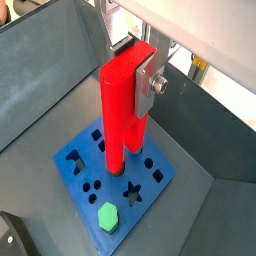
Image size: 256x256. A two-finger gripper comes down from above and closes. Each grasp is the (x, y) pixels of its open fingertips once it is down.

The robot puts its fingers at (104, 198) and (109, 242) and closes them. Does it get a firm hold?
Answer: Yes

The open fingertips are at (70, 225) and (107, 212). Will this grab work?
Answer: No

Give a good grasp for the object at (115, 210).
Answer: [[95, 229], [121, 209]]

